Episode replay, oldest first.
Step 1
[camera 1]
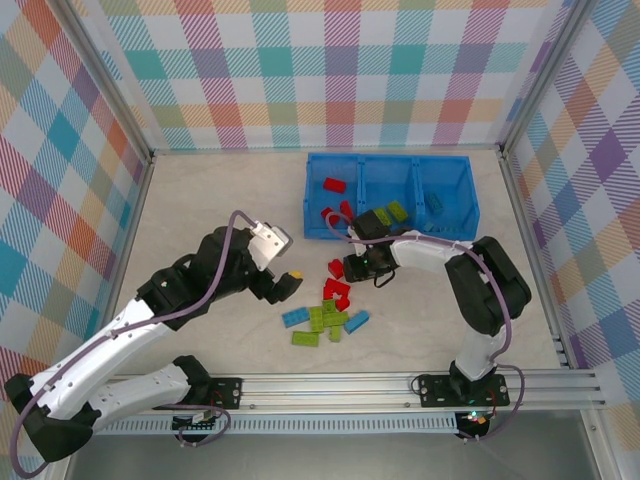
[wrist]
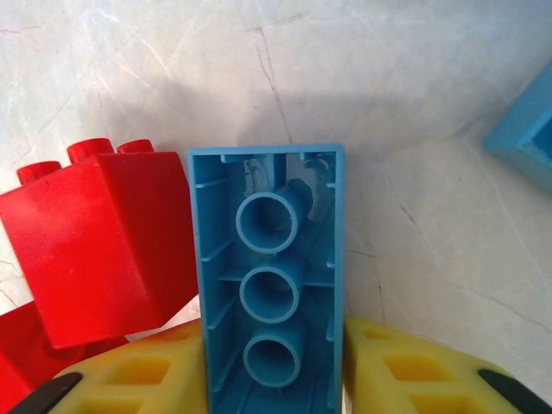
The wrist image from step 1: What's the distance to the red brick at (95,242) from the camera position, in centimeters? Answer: 7.2
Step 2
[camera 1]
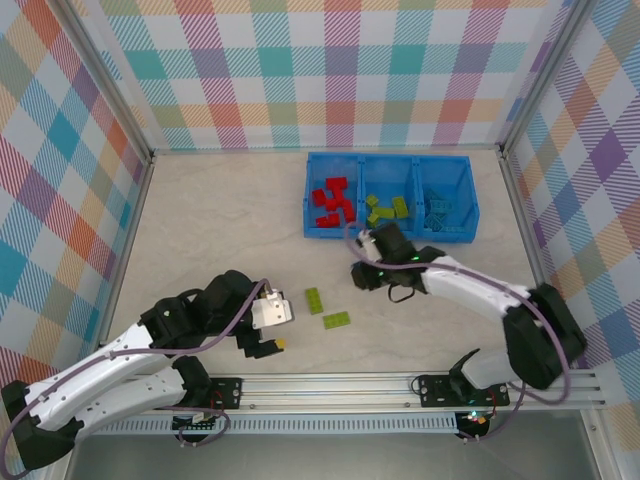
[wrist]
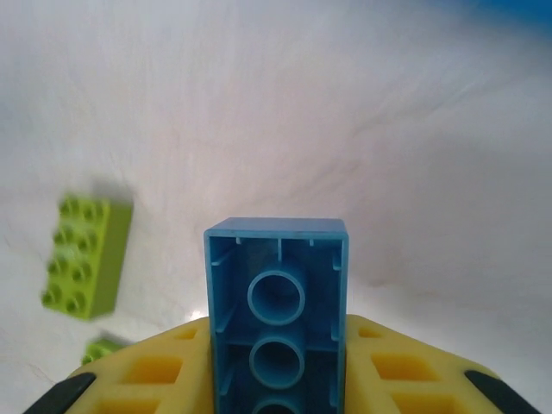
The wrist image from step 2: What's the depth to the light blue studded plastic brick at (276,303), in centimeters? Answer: 8.5
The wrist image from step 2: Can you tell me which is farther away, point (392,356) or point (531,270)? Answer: point (531,270)
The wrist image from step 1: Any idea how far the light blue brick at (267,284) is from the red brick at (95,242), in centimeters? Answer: 3.9
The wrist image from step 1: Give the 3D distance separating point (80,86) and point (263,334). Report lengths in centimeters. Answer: 8.9
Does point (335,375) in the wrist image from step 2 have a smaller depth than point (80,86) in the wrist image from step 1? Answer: Yep.
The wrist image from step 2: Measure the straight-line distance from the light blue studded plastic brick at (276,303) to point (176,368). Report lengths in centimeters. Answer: 2.8
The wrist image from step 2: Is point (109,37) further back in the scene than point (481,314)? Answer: Yep.
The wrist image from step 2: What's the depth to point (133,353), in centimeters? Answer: 7.1
